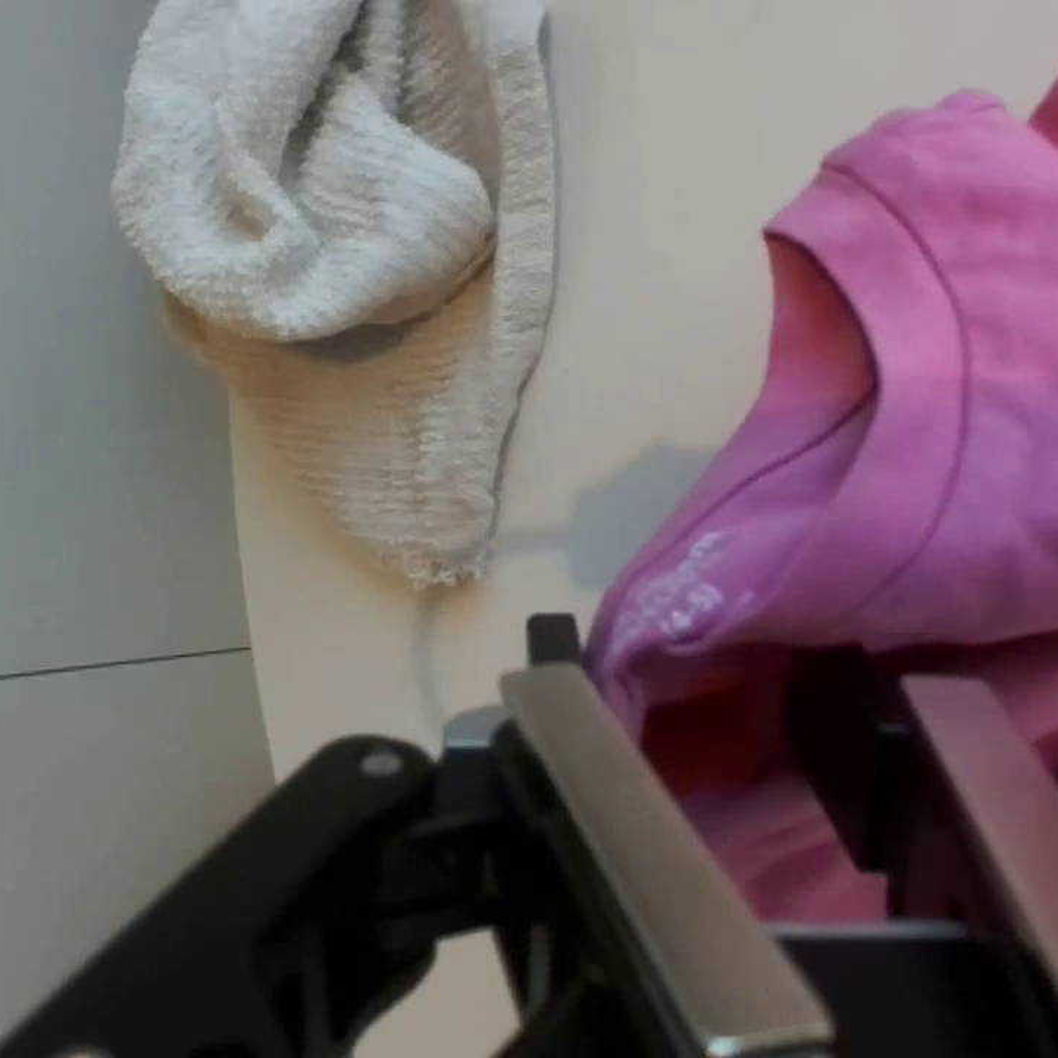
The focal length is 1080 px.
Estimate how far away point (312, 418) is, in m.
0.361
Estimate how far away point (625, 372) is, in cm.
28.6
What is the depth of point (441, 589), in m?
0.341
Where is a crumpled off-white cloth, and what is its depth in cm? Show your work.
Pixel: (340, 206)
Opposite edges: (165, 293), (551, 293)
Size in the image = 551 - 165 = 386 px
Actual size ≈ 10.9 cm
Distance = focal length × actual size / size in the image = 1080 × 10.9 / 386 = 30.5 cm
